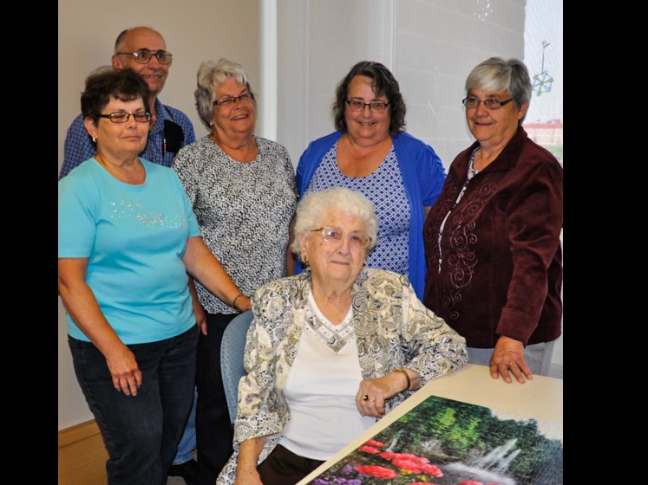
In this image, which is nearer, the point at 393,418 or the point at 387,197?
the point at 393,418

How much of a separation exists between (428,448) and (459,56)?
6.96 ft

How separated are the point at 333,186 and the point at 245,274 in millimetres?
468

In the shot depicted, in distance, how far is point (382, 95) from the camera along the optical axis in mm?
2469

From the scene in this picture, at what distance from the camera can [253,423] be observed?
1.69 metres

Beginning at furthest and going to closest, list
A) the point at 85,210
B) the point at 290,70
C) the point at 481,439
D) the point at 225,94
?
the point at 290,70
the point at 225,94
the point at 85,210
the point at 481,439

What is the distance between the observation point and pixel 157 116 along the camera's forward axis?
2601 millimetres

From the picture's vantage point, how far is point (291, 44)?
11.4ft

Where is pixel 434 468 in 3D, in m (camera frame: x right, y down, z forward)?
(0.21, 0.43, 1.25)

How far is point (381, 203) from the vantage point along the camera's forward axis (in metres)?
2.43

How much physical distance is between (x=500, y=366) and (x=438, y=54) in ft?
5.64

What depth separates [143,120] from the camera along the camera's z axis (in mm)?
1850

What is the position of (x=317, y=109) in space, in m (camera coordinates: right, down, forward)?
(-0.04, -0.69, 3.45)

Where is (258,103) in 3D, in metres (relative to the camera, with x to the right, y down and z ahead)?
(-0.35, -0.75, 3.59)

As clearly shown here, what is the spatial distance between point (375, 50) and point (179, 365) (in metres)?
1.94

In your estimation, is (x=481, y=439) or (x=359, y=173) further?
(x=359, y=173)

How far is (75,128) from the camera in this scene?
7.57 ft

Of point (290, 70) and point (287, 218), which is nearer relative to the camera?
point (287, 218)

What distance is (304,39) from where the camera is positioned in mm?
3428

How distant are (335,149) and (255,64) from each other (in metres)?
1.20

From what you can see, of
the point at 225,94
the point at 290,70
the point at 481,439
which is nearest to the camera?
the point at 481,439

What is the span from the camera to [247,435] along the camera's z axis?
5.51 feet

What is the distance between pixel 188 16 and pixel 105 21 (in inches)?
19.2
